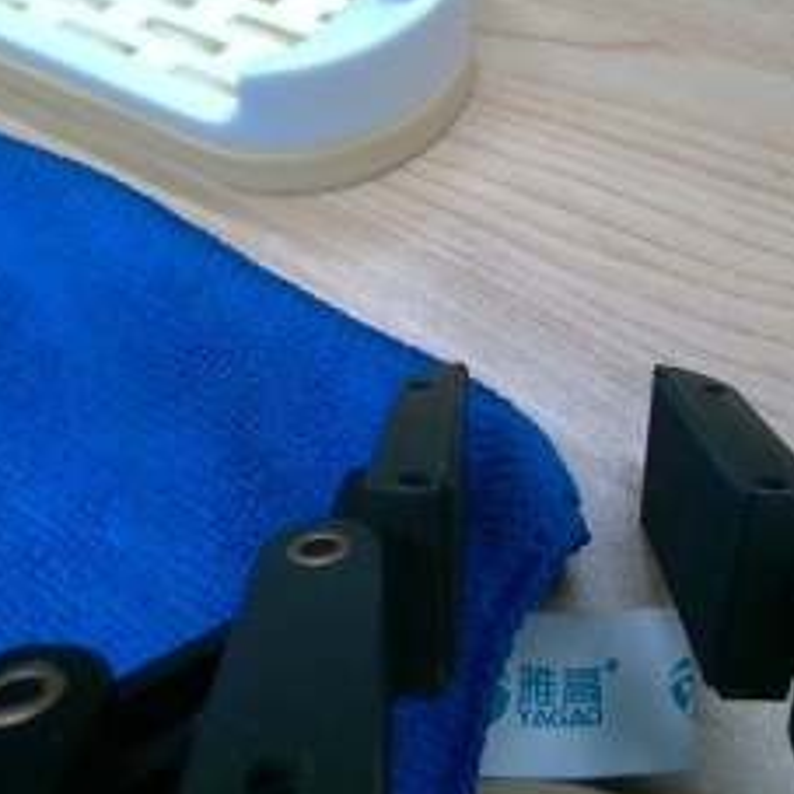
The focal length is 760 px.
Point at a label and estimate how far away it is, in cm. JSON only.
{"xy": [592, 697], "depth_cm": 9.7}
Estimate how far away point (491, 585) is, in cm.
8.7
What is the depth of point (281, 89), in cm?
12.4
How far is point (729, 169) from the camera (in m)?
0.14
